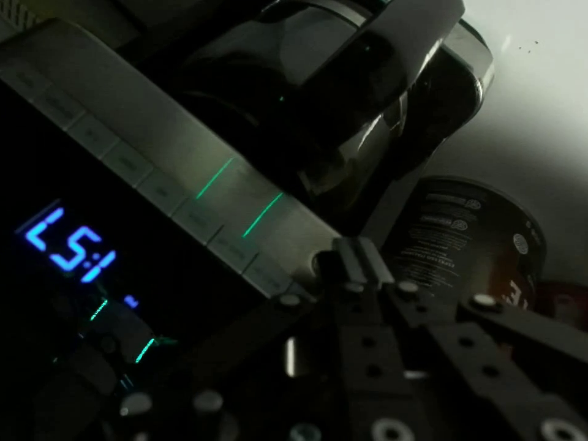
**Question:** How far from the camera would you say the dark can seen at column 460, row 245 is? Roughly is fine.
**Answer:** 35cm

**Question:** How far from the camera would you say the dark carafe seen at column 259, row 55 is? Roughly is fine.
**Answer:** 25cm

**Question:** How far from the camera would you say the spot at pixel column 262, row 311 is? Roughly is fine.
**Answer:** 12cm

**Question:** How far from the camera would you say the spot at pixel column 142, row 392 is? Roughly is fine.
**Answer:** 9cm

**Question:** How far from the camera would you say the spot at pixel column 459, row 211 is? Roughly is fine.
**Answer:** 37cm

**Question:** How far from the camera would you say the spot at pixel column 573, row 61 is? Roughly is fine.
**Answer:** 31cm

